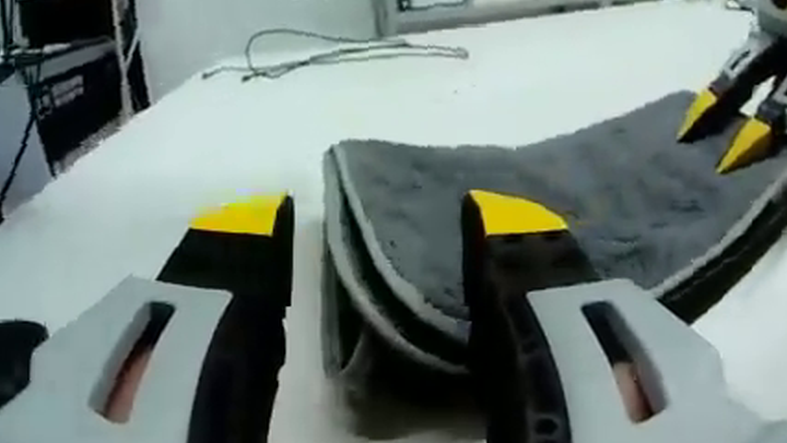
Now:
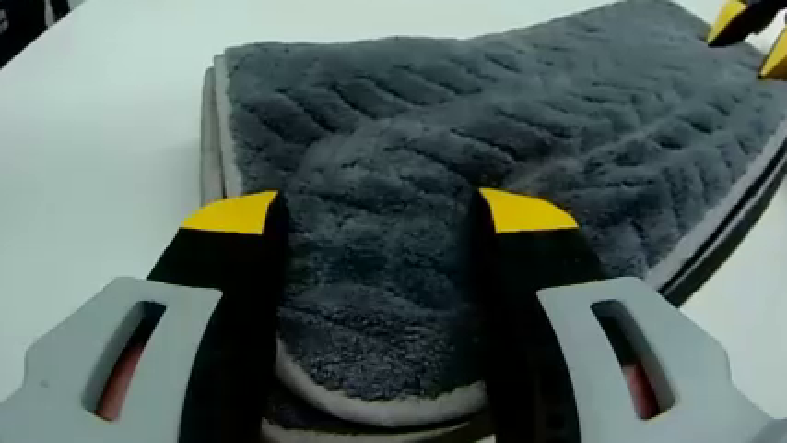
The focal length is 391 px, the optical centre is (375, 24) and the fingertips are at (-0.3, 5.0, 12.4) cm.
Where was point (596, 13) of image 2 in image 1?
[634, 114]
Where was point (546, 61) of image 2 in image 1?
[578, 158]
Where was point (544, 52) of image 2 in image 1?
[578, 151]
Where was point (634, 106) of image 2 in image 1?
[643, 193]
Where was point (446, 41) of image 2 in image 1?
[507, 148]
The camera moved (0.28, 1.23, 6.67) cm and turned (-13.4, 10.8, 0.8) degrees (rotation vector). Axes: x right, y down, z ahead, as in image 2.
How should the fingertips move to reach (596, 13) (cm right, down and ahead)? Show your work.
In image 1: (634, 114)
Lens distortion: too large to triangulate
Depth by eye ≈ 23.8 cm
Right of the camera ≈ 15.1 cm
Down from the camera ≈ -0.7 cm
From the fingertips = (right, down, depth) − fingertips = (15.1, -0.7, 23.8) − (-0.3, 5.0, 12.4) = (15.4, -5.7, 11.4) cm
Between the fingers? no
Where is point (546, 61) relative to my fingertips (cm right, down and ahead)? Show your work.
In image 1: (578, 158)
Lens distortion: too large to triangulate
Depth by eye ≈ 17.8 cm
Right of the camera ≈ 8.3 cm
Down from the camera ≈ 1.8 cm
From the fingertips = (right, down, depth) − fingertips = (8.3, 1.8, 17.8) − (-0.3, 5.0, 12.4) = (8.6, -3.2, 5.4) cm
Between the fingers? no
